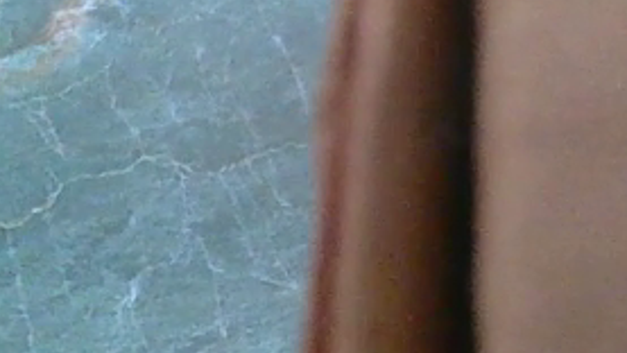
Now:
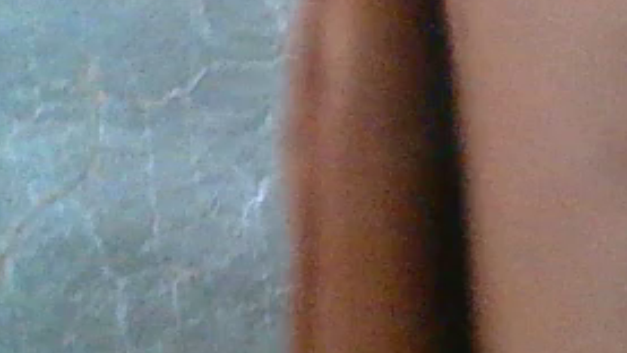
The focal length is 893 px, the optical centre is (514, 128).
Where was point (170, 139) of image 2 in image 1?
[35, 254]
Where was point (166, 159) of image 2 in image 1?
[33, 274]
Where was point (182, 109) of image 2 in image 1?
[43, 225]
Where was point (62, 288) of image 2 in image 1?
out of view
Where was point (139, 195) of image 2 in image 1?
[10, 312]
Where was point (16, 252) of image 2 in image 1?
out of view
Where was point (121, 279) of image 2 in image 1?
out of view
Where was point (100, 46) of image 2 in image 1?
out of view
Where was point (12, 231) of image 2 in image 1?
out of view
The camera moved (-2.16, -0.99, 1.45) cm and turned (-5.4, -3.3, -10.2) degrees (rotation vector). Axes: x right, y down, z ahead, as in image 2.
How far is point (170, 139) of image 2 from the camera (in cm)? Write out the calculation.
Match in image 1: (35, 254)
Lens distortion: small
With the camera's turn undone = (35, 254) rotated by (5.4, 3.3, 10.2) degrees = (94, 88)
Disparity in x = 94 − 170 = -76 px
Pixels from centre = 94 − 514 = -420 px
Depth = (focal length × move right − pixels from centre × move ahead) / disparity = (893 × (-2.16) − (-420) × 1.45) / (-76) = (-1928.88 − (-609)) / (-76) = -1319.88 / (-76) = 17.4 cm
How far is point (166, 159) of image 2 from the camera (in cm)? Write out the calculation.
Match in image 1: (33, 274)
Lens distortion: small
With the camera's turn undone = (33, 274) rotated by (5.4, 3.3, 10.2) degrees = (90, 107)
Disparity in x = 90 − 166 = -76 px
Pixels from centre = 90 − 514 = -424 px
Depth = (focal length × move right − pixels from centre × move ahead) / disparity = (893 × (-2.16) − (-424) × 1.45) / (-76) = (-1928.88 − (-614.8)) / (-76) = -1314.08 / (-76) = 17.3 cm
